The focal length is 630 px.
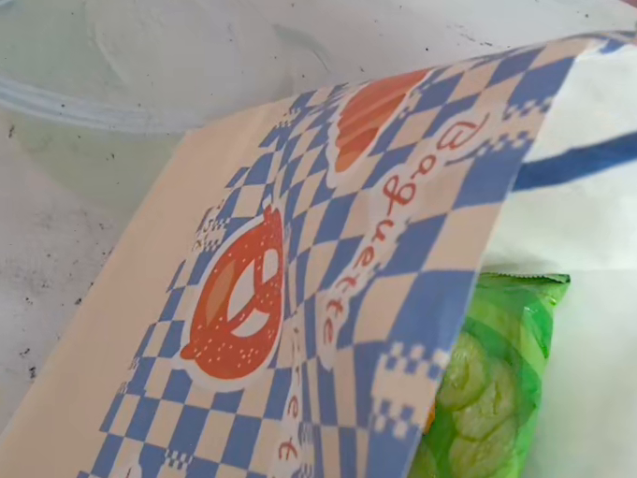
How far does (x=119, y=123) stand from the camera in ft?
1.377

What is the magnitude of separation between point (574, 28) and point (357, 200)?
0.585 metres

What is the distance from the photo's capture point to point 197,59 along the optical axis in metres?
0.453

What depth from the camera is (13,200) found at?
1.263 feet

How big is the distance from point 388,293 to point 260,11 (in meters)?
0.426

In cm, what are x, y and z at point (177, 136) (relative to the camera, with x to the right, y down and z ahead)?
(-9.4, -6.7, 42.9)

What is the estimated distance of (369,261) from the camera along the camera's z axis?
108 mm

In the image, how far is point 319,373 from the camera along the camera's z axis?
10.9 cm

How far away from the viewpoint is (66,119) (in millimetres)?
409

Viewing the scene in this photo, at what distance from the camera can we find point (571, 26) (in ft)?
1.991

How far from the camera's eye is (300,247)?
0.135m

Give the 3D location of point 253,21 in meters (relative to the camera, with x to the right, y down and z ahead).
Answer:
(-0.050, -0.160, 0.479)
